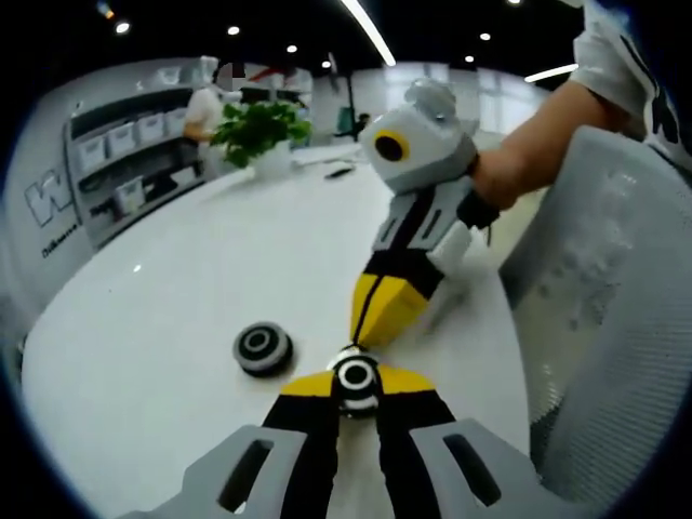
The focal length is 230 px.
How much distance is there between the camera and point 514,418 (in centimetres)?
9.3

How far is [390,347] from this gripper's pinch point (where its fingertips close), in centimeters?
4.9

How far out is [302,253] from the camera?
0.28 m

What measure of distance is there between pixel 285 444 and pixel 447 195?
16.3 centimetres

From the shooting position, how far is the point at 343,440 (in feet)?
0.34

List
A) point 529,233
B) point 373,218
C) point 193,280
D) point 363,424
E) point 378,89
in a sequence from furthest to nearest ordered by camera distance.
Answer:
point 378,89
point 373,218
point 193,280
point 529,233
point 363,424

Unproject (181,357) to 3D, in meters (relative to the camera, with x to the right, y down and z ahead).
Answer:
(-0.153, 0.082, 0.152)

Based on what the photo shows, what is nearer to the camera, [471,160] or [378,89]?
[471,160]

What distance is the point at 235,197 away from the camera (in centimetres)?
60.1

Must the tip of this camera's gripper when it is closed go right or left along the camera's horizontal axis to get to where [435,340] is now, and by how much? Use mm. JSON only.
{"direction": "right", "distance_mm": 59}

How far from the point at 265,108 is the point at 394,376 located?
826 mm

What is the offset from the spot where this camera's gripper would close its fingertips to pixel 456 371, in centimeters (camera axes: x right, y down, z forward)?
(6.8, 1.3, 1.8)

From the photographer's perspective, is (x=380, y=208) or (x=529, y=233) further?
(x=380, y=208)

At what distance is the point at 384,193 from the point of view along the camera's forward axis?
45.6 cm

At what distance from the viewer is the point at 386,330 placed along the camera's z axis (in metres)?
0.14

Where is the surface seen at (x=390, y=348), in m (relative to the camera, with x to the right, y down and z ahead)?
(0.028, 0.060, 0.157)

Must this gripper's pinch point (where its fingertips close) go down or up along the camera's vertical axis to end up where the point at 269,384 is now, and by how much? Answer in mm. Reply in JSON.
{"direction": "down", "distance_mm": 24}

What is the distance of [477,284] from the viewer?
202mm

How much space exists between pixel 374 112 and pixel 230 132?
15.778 feet

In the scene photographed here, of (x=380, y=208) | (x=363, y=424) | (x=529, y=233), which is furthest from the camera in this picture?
(x=380, y=208)

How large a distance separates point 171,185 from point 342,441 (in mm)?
2759

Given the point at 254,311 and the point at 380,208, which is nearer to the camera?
the point at 254,311

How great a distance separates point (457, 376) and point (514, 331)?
6.9cm

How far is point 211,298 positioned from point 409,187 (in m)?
0.23

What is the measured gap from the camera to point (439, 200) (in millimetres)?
149

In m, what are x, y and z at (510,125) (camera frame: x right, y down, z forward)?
(3.483, -3.065, 3.417)

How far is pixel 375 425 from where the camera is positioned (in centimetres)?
11.1
